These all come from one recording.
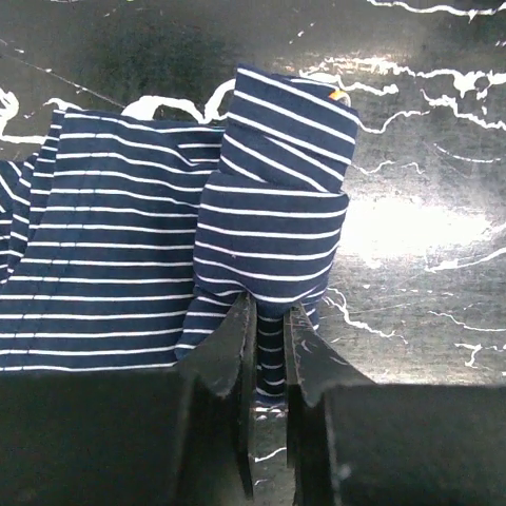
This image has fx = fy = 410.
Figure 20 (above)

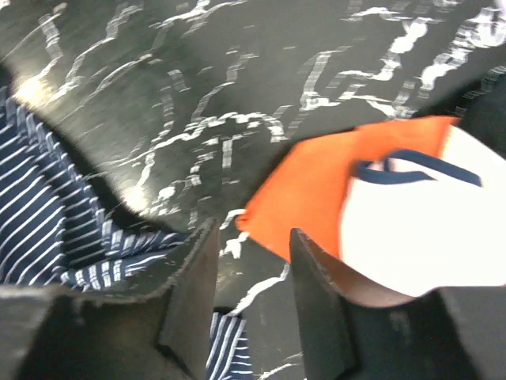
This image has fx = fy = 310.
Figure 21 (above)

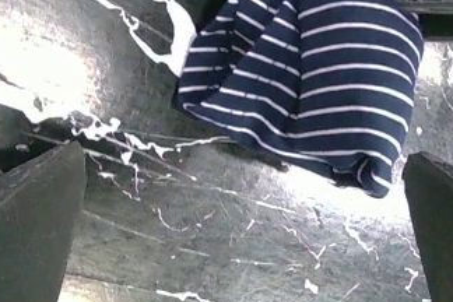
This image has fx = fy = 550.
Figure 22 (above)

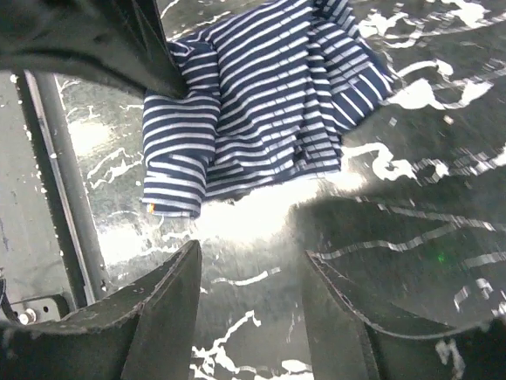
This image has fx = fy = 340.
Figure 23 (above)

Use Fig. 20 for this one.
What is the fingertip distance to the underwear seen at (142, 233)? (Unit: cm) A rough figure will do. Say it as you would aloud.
Six centimetres.

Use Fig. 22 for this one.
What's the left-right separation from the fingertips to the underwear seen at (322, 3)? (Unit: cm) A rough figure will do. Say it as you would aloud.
Right two centimetres.

